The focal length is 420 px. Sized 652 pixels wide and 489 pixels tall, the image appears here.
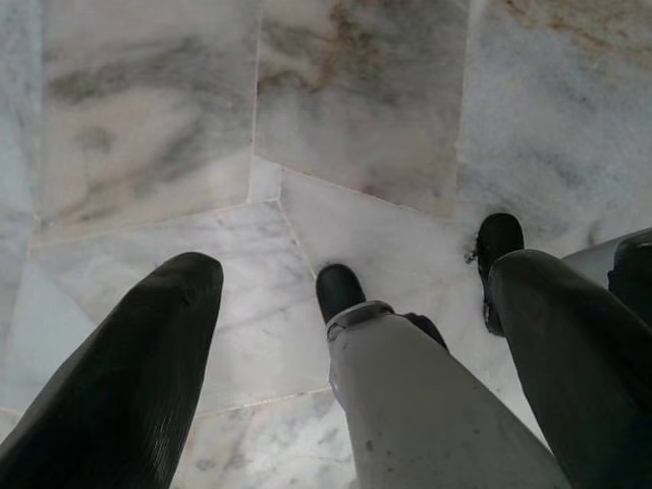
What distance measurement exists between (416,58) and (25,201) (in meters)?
0.583

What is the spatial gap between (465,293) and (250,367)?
33.3 centimetres

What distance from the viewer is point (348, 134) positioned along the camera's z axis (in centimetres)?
57.4

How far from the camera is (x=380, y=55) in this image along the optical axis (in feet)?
1.860

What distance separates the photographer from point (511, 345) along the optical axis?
0.315 ft

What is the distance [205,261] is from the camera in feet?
0.315

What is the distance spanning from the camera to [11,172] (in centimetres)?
56.6

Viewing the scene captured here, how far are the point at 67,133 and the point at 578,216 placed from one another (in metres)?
0.740

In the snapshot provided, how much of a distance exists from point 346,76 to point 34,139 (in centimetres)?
44.5

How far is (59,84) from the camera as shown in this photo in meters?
0.560

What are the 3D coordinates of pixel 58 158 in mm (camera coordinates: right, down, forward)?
(-382, -122, 566)

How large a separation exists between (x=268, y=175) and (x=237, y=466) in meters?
0.436

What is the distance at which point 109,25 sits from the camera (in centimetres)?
55.5

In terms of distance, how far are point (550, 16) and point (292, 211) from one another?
456mm

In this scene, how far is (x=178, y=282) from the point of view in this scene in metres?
0.080

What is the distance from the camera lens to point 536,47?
22.62 inches

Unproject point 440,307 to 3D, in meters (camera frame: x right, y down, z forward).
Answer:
(0.160, 0.090, 0.601)

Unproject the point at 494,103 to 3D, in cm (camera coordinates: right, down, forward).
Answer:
(23.1, -20.2, 57.9)
